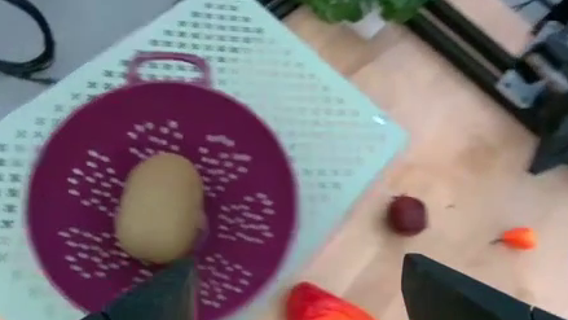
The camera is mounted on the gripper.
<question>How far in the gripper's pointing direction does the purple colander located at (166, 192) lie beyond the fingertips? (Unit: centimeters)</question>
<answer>about 14.1 cm</answer>
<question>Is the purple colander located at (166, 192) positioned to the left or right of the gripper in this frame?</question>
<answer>left</answer>
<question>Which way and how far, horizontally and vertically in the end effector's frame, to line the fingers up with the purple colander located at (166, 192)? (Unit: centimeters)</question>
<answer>6.7 cm left and 2.9 cm down</answer>
